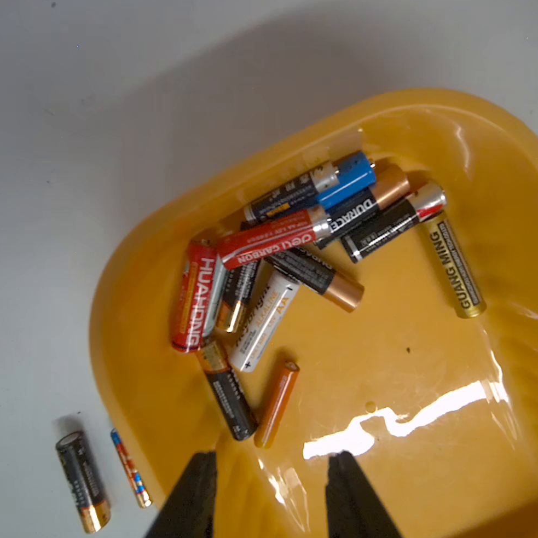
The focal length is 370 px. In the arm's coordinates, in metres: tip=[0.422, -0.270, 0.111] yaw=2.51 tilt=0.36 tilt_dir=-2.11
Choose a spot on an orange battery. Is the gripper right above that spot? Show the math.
Orange battery: pixel (276, 405)
Spot straight below the gripper: (280, 343)
Error right in the picture ≈ -0.002 m
Error up in the picture ≈ -0.026 m
Picture right, in the arm's axes = (cos(yaw), sin(yaw)) = (cos(2.51), sin(2.51)) = (-0.807, 0.590)
Picture up, in the arm's axes = (-sin(yaw), cos(yaw)) = (-0.590, -0.807)
Move = error right · picture right + error up · picture up = -0.002 · (-0.807, 0.590) + (-0.026) · (-0.590, -0.807) = (0.017, 0.020) m
New position = tip + move = (0.422, -0.270) + (0.017, 0.020) = (0.439, -0.250) m
Length of the move = √(0.017² + 0.020²) = 0.026 m
Lined up (within 0.02 m)? 0.026 ≥ 0.02, so no
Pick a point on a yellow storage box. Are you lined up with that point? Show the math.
Yellow storage box: pixel (492, 392)
Spot straight below the gripper: (280, 343)
Error right in the picture ≈ 0.105 m
Error up in the picture ≈ -0.022 m
Picture right, in the arm's axes = (cos(yaw), sin(yaw)) = (cos(2.51), sin(2.51)) = (-0.807, 0.590)
Picture up, in the arm's axes = (-sin(yaw), cos(yaw)) = (-0.590, -0.807)
Move = error right · picture right + error up · picture up = 0.105 · (-0.807, 0.590) + (-0.022) · (-0.590, -0.807) = (-0.072, 0.080) m
New position = tip + move = (0.422, -0.270) + (-0.072, 0.080) = (0.350, -0.190) m
Length of the move = √((-0.072)² + 0.080²) = 0.108 m
Lined up (within 0.02 m)? 0.108 ≥ 0.02, so no
